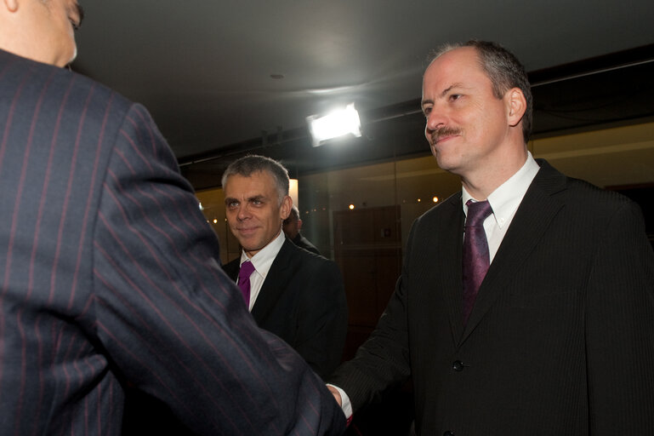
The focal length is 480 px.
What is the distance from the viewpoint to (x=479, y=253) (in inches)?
57.6

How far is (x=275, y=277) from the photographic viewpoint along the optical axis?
2.16 meters

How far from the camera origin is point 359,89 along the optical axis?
5.19 metres

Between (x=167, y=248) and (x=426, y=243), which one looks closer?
(x=167, y=248)

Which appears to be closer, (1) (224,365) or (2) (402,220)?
(1) (224,365)

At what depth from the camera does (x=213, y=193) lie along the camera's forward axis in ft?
30.2

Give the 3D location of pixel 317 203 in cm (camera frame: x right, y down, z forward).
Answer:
(-14, -21, 729)

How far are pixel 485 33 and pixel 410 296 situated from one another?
9.50 feet

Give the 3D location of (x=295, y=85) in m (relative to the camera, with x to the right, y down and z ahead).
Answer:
(-0.32, -1.35, 4.94)

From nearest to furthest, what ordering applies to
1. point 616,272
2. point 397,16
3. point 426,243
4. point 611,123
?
point 616,272
point 426,243
point 397,16
point 611,123

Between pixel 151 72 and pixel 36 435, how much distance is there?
4391mm

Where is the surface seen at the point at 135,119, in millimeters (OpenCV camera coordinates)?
(-249, -128, 630)

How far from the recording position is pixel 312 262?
220 centimetres

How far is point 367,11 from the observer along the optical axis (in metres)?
3.38

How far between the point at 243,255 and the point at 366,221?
4389 millimetres

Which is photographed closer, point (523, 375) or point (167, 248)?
point (167, 248)

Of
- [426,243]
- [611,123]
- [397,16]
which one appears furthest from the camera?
[611,123]

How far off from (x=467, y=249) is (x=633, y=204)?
456 millimetres

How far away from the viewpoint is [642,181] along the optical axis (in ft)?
14.3

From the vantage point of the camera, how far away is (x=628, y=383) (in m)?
1.17

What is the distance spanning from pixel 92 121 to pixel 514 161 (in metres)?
1.31

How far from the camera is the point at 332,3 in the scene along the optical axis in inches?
128

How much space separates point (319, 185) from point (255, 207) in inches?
195
